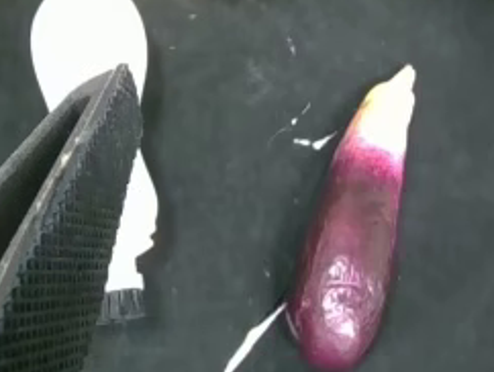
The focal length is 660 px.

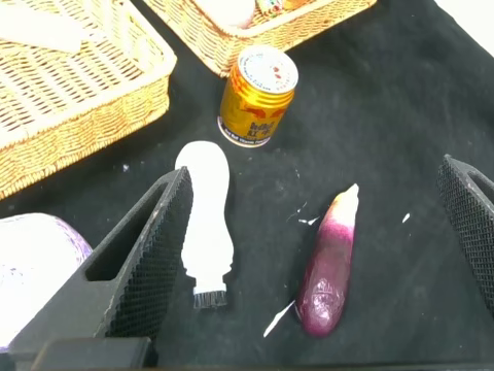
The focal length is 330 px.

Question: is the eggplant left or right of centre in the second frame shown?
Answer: right

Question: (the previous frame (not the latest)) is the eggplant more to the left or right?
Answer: right

